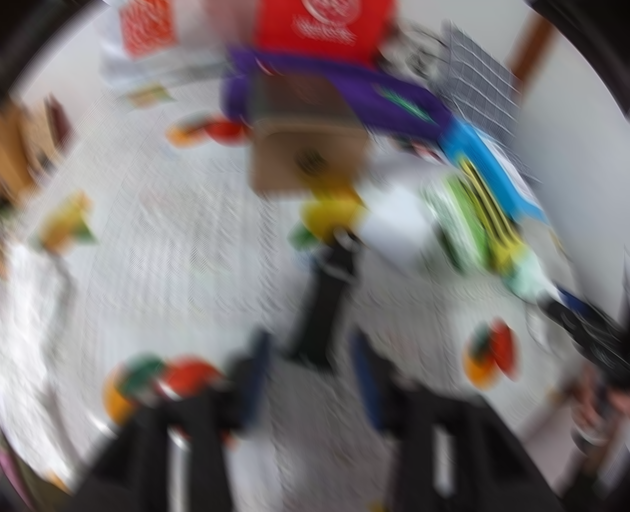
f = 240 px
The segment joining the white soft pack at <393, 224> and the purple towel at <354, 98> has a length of 6.9 in.
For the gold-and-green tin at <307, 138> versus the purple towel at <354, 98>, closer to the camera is the gold-and-green tin.
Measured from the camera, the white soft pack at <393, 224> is 6.1 in away.
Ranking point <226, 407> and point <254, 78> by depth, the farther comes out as point <254, 78>.
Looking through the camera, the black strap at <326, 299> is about 5.7 in away.
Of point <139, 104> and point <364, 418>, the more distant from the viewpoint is point <139, 104>.
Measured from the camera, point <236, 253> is 5.9 in away.
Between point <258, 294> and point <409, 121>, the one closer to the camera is point <258, 294>.
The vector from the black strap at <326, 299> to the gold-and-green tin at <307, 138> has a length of 4.0 in.
